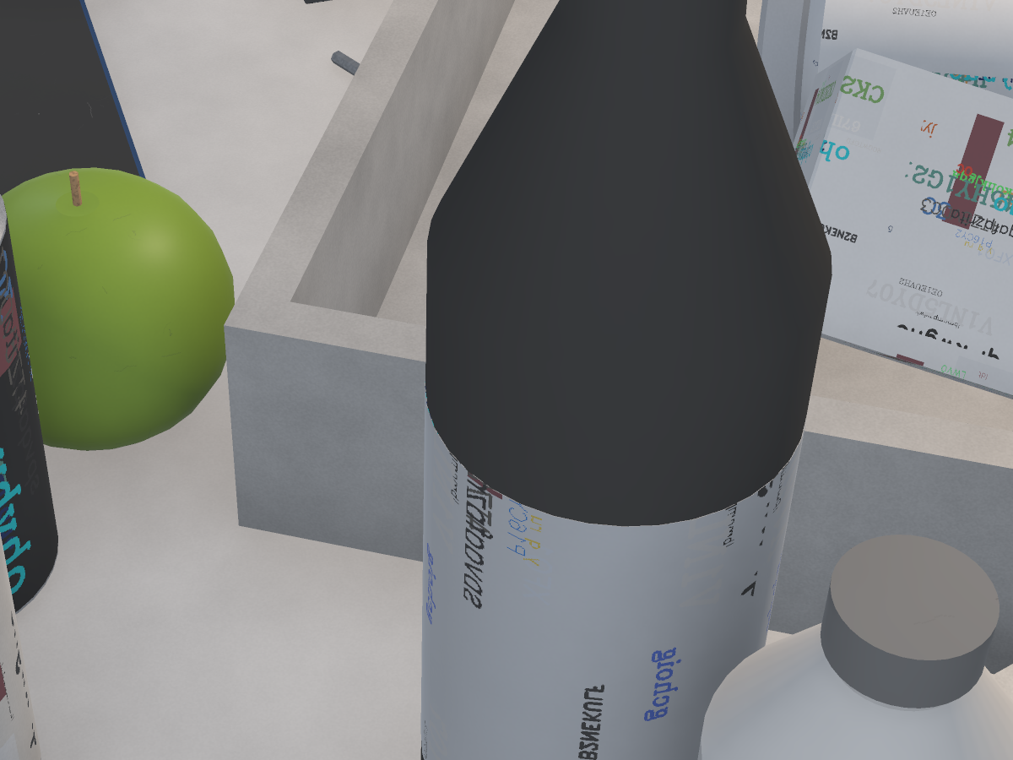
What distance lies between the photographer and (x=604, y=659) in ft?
1.33

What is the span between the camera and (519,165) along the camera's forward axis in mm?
356

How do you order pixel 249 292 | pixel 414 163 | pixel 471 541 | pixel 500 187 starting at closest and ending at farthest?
pixel 500 187
pixel 471 541
pixel 249 292
pixel 414 163

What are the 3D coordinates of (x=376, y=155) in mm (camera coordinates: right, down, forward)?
(-39, -67, 610)

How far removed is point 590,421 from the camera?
36.5 centimetres

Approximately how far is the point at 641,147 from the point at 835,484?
199 mm

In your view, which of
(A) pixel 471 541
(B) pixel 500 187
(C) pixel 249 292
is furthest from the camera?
(C) pixel 249 292

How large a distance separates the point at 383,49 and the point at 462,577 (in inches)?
10.45

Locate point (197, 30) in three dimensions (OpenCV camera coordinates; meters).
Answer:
(-0.117, -0.132, 0.775)

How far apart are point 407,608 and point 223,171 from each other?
8.31 inches

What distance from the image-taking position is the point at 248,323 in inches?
21.09

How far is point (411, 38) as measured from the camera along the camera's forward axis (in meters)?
0.64

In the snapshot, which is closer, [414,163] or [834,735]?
[834,735]

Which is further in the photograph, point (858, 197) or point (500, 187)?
point (858, 197)

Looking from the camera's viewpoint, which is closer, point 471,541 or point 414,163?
point 471,541

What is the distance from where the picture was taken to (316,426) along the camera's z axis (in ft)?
1.81

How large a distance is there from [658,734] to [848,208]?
181 millimetres

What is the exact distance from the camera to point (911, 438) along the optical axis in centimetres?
51.2

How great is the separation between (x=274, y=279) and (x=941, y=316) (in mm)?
179

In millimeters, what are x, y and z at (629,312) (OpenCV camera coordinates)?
(21, -12, 354)

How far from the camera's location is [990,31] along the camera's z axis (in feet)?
2.04

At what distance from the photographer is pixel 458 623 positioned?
0.42 metres

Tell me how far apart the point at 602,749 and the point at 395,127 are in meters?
0.26
